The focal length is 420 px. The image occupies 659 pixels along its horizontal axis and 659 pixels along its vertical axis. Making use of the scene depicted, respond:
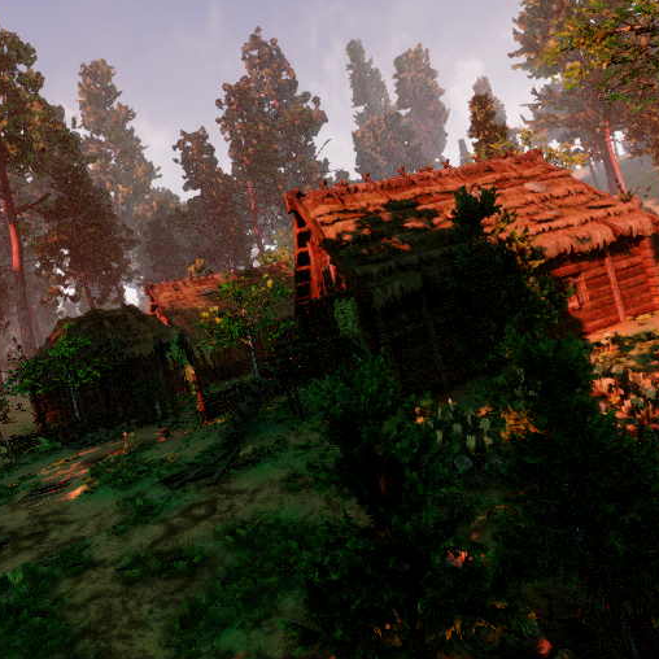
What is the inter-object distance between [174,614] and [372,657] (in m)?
4.50

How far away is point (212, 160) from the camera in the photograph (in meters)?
71.2

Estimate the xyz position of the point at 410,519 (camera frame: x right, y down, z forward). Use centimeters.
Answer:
(61, 142, 329)

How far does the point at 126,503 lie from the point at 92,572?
2.90 meters

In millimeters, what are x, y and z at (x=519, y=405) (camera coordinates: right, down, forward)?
(5138, 1994, 11619)

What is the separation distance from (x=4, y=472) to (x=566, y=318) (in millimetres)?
22718

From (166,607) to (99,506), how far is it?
18.0 feet

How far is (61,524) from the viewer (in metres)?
10.3

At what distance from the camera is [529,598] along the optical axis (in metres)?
6.21

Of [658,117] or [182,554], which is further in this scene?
[658,117]

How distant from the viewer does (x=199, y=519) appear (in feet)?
29.2

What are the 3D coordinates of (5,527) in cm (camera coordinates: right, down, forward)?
(-815, 491, 1066)

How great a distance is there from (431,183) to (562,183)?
562cm

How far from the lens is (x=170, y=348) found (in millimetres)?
17789

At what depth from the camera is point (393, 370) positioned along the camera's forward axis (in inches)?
495

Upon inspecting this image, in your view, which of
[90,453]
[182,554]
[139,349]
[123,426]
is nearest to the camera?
[182,554]

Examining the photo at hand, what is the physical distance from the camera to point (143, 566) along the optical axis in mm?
7647

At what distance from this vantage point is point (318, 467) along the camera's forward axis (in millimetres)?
3941

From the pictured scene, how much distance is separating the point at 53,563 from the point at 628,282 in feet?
64.1

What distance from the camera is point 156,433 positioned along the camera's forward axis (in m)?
17.5

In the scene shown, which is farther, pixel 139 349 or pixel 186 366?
pixel 139 349

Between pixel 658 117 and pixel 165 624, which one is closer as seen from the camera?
pixel 165 624

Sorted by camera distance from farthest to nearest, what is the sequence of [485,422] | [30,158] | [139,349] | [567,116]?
[567,116] → [30,158] → [139,349] → [485,422]
